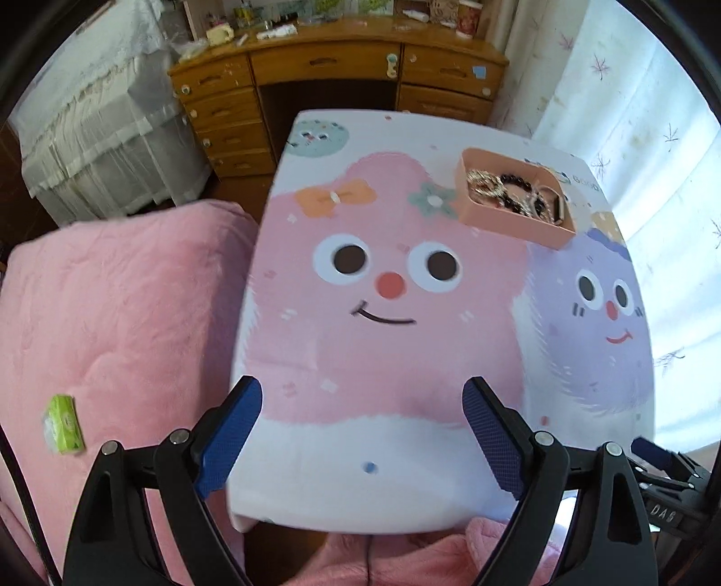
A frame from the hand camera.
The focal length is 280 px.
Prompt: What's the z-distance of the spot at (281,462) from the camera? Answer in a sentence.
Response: The spot at (281,462) appears at a camera distance of 250 millimeters.

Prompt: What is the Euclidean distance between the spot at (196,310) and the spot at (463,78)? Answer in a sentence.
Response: The real-world distance between the spot at (196,310) and the spot at (463,78) is approximately 1009 millimeters.

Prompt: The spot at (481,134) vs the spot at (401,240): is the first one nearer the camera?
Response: No

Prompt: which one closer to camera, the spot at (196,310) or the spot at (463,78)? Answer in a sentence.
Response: When the spot at (196,310) and the spot at (463,78) are compared by distance to the camera, the closer is the spot at (196,310).

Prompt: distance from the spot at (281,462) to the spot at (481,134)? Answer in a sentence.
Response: The distance separating the spot at (281,462) and the spot at (481,134) is roughly 623 millimeters.

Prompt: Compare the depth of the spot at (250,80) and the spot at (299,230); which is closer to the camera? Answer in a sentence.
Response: Between the spot at (250,80) and the spot at (299,230), the one closer to the camera is the spot at (299,230).

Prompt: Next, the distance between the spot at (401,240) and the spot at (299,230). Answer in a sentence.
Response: Measured in 3D, the distance from the spot at (401,240) to the spot at (299,230) is 131 millimeters.

